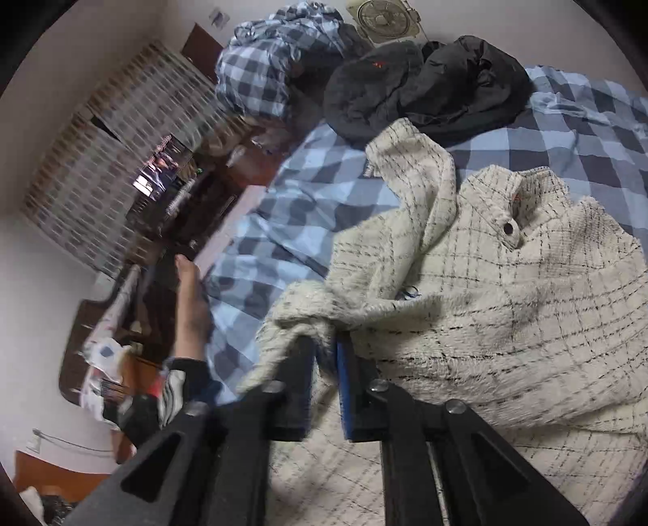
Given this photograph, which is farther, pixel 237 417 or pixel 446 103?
pixel 446 103

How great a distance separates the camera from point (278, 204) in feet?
1.811

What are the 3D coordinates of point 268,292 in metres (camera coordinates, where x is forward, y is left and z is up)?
(0.407, 0.092, -0.031)

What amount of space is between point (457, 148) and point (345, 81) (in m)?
0.299

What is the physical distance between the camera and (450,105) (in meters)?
0.298

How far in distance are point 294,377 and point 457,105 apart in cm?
44.4

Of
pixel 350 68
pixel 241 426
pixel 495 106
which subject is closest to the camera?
pixel 241 426

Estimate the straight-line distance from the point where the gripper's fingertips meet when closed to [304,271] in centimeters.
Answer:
26.2

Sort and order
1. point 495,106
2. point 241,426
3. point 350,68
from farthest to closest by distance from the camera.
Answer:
point 350,68, point 495,106, point 241,426

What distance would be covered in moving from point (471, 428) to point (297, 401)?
0.186ft

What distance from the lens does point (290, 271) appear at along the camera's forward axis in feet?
1.321

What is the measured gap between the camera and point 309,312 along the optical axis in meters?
0.134

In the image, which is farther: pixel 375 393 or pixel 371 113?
pixel 371 113

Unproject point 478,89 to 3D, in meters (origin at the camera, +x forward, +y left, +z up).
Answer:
(0.258, -0.256, 0.303)

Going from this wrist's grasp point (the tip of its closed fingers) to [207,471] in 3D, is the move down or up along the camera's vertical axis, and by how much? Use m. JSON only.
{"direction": "down", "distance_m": 0.020}

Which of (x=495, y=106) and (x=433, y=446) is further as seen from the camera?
(x=495, y=106)

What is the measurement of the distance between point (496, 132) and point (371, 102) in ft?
0.844

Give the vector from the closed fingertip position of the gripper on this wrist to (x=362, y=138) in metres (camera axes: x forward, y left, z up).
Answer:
(0.290, -0.074, 0.297)

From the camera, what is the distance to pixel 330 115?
18.63 inches

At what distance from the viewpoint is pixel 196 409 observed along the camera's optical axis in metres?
0.063

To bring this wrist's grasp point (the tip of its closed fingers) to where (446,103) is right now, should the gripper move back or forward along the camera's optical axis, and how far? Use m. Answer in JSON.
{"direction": "forward", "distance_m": 0.171}

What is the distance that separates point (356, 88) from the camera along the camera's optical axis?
0.421 metres

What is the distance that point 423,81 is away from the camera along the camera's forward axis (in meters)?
0.295

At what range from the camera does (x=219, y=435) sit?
0.062m

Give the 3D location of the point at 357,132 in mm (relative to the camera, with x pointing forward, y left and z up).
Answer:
(428, -67, 279)

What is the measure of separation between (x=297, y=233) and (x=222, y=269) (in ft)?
0.727

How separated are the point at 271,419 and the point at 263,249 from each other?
0.442 metres
